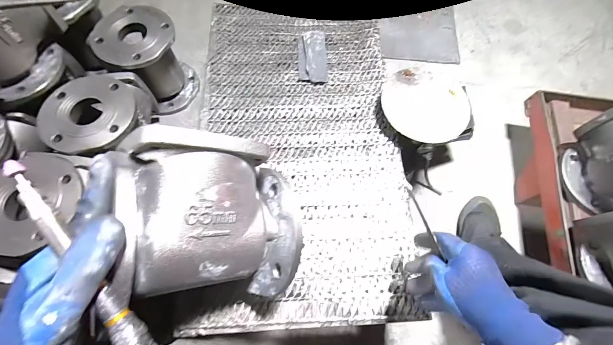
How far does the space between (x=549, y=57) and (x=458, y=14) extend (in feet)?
1.021

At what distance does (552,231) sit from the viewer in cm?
59.5

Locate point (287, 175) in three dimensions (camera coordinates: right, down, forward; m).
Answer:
(-0.034, 0.006, 0.530)

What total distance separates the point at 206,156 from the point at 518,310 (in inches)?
13.13

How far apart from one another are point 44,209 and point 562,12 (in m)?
1.457

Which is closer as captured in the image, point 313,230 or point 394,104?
point 313,230

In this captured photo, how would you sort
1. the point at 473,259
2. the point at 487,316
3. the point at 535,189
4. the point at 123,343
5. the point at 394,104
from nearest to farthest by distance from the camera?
the point at 123,343
the point at 487,316
the point at 473,259
the point at 394,104
the point at 535,189

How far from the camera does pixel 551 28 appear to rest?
95.4 centimetres

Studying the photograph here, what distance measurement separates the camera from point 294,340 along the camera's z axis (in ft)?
1.966

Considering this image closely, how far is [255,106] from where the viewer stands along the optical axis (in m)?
0.587

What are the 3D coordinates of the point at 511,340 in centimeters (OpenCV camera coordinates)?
(17.5, 14.3, 24.5)

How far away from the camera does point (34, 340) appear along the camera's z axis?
0.592 ft

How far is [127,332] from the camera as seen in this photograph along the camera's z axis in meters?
0.211

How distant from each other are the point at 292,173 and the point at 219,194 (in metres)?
0.236

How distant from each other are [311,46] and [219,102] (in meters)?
0.233

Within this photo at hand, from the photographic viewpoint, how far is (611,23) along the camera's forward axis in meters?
0.971

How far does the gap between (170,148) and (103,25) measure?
0.581 meters

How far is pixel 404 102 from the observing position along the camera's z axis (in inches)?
21.59

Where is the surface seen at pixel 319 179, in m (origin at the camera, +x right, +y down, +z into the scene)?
(0.023, 0.014, 0.532)

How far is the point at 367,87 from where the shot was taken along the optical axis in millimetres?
608

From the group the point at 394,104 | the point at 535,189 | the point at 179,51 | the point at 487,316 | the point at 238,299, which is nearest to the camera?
the point at 487,316

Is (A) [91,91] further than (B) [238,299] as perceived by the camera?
Yes

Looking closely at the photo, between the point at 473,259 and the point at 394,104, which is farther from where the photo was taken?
the point at 394,104
